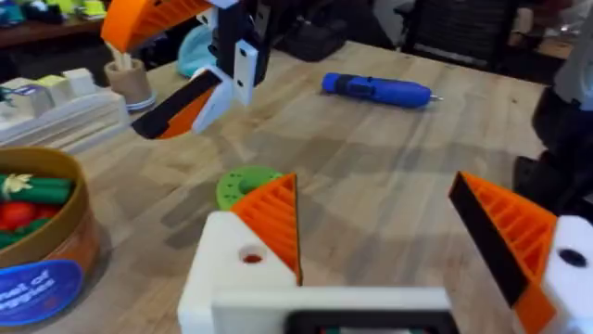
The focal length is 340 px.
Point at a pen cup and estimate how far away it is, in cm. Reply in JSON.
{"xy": [130, 83], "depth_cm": 54.0}
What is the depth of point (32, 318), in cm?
26.7
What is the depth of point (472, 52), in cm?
163.0
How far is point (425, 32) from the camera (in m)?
1.723
